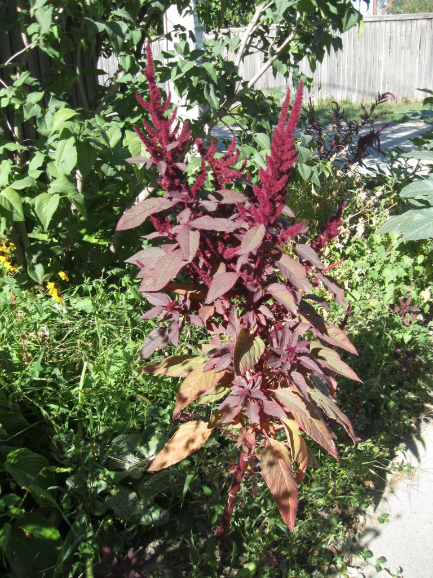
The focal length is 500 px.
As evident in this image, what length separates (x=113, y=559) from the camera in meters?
1.71

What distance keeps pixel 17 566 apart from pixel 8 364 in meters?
0.91

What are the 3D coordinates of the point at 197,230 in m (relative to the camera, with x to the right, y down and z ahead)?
(-0.07, -0.20, 1.73)

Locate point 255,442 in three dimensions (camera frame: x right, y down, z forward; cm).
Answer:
(15, 58, 191)

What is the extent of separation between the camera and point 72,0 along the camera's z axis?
8.79ft

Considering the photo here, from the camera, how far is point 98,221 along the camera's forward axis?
128 inches

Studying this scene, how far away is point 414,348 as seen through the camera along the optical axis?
317 centimetres

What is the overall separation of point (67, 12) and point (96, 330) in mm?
1746

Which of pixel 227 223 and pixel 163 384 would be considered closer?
pixel 227 223

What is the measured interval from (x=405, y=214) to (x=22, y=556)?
9.30 feet

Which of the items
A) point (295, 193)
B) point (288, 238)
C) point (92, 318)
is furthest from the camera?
point (295, 193)

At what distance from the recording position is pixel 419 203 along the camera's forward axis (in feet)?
11.9

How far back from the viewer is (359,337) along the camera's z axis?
10.2 ft

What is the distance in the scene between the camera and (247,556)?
1993 mm

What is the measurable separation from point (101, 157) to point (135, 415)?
1358 millimetres

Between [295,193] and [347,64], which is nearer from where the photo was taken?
[295,193]

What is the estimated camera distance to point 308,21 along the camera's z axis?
2924 millimetres

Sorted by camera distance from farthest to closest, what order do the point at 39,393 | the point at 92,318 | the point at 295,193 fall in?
1. the point at 295,193
2. the point at 92,318
3. the point at 39,393

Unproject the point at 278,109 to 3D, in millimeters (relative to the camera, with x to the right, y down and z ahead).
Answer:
(412, -1198, 3338)

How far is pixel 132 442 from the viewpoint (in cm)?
220

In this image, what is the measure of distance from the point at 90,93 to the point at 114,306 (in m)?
2.44

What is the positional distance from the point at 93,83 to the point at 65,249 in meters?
1.88

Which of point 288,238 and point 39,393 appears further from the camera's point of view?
point 39,393
